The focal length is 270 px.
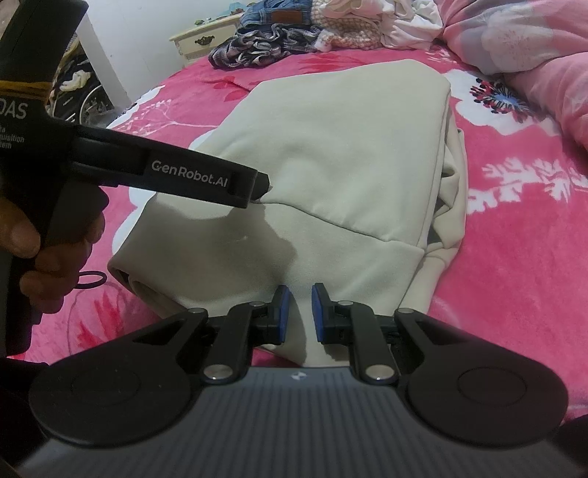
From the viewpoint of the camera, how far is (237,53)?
49.3 cm

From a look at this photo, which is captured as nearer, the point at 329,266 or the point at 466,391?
the point at 466,391

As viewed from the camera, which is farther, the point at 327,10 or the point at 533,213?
the point at 327,10

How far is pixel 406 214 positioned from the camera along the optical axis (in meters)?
0.150

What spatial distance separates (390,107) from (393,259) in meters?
0.125

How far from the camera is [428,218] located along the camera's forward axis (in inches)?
5.78

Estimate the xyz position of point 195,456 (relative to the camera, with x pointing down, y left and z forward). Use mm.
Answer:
(38, 18, 32)

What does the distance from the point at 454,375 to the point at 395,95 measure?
0.696 feet

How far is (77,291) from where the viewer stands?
0.218 metres

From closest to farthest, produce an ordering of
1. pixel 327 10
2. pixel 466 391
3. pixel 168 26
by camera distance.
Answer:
pixel 466 391 → pixel 327 10 → pixel 168 26

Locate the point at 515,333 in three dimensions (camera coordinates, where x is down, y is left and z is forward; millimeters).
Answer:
(61, -127, 118)

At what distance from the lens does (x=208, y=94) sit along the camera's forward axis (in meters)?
0.455

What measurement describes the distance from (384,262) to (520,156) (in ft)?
0.658

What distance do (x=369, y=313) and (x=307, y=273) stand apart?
6.0cm

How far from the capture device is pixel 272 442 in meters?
0.038

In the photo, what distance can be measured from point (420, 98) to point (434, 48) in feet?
1.301

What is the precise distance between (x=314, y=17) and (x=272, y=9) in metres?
0.095

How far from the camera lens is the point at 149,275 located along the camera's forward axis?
13.7cm

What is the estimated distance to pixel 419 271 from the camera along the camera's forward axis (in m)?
0.144

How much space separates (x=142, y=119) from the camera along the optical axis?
1.517ft

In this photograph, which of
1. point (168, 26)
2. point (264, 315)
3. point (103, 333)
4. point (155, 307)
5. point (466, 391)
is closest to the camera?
point (466, 391)

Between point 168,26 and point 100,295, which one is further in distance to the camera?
point 168,26

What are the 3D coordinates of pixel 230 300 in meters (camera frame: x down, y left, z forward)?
(0.037, 0.037, 0.139)
